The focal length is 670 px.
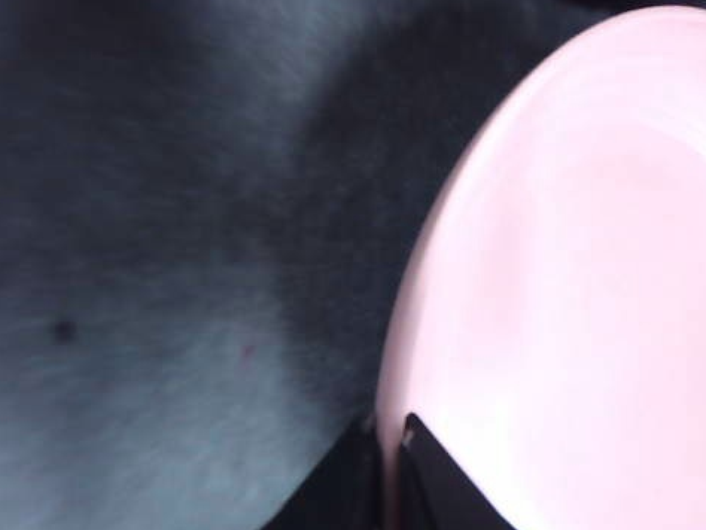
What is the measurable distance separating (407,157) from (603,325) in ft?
0.241

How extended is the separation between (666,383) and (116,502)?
14.7cm

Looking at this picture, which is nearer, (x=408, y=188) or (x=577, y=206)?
(x=577, y=206)

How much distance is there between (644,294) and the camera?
0.182 metres

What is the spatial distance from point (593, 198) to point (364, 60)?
74 millimetres

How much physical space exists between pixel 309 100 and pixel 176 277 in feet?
0.194

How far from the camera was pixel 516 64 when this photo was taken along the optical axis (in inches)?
8.76

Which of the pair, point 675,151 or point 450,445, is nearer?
point 450,445

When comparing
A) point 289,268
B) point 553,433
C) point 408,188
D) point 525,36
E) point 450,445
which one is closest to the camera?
point 450,445

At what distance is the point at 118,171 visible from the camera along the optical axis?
0.510 ft

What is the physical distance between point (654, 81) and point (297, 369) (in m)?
0.124

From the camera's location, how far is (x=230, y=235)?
16.9 cm

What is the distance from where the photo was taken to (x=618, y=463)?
0.170m

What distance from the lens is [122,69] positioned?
0.513ft

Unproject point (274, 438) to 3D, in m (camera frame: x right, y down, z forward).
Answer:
(-0.020, 0.045, 0.175)

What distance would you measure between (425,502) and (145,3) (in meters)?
0.129

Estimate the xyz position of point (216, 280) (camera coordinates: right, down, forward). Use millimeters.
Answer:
(-33, 4, 167)

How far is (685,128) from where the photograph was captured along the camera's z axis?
192 mm

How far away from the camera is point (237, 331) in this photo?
170 millimetres

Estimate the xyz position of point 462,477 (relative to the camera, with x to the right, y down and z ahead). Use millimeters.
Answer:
(16, 30, 96)

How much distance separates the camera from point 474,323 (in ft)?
0.457

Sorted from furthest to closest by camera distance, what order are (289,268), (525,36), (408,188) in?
(525,36) → (408,188) → (289,268)
